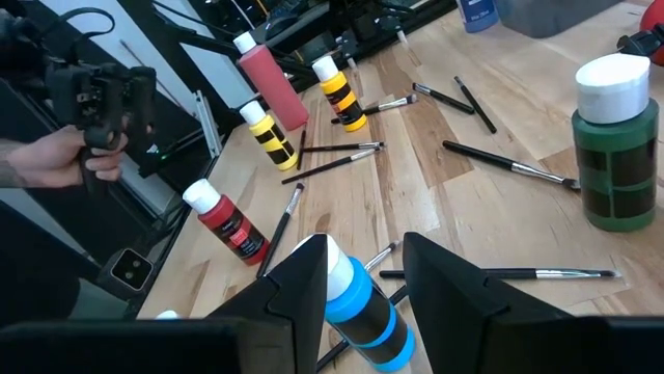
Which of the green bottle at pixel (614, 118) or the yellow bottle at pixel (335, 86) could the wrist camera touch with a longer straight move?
the yellow bottle
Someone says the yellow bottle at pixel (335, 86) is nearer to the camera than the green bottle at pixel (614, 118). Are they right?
no
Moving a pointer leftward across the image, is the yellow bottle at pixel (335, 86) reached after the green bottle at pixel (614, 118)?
yes
